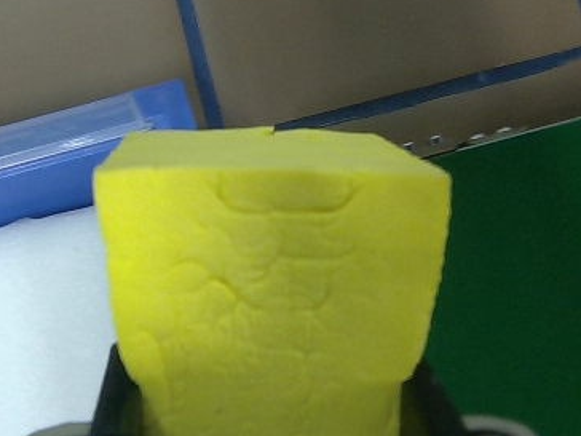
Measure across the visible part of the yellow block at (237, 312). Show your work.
Physical span ≈ 5.1 cm
Edges: (114, 312), (430, 314)
Apparent span = √((430 - 114)² + (314 - 312)²) = 316 px
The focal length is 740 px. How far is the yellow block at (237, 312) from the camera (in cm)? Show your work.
Distance from the camera = focal length × physical span / apparent span = 740 × 5.1 / 316 = 11.9 cm
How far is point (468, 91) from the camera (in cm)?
42.8
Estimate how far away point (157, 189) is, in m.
0.114
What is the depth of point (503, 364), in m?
0.341
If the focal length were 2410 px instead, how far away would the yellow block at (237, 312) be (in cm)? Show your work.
Distance from the camera = focal length × physical span / apparent span = 2410 × 5.1 / 316 = 38.9 cm
